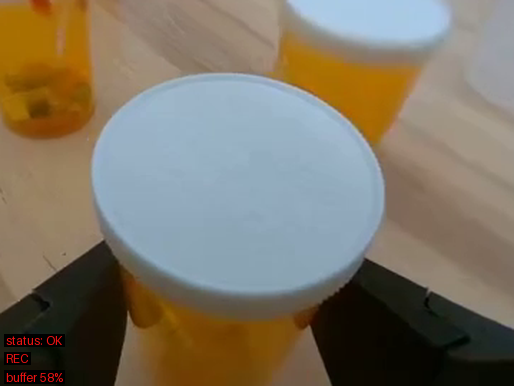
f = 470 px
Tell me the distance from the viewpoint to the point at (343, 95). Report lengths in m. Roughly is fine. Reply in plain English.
That's 0.14 m.
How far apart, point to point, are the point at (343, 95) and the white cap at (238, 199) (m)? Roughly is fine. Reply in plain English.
About 0.08 m apart.
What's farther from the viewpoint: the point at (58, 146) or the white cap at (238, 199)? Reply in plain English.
The point at (58, 146), by depth.
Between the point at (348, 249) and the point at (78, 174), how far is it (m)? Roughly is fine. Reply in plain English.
I get 0.13 m.
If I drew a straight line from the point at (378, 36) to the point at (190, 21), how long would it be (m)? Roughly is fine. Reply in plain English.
Somewhere around 0.14 m.
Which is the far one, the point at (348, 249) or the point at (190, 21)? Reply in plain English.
The point at (190, 21) is the farther one.
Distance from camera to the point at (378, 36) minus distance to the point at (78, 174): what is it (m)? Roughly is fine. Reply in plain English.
-0.04 m, approximately.
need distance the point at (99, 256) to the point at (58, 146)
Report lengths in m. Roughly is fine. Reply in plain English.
Close to 0.10 m.
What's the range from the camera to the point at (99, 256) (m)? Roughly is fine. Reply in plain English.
Its depth is about 0.09 m.
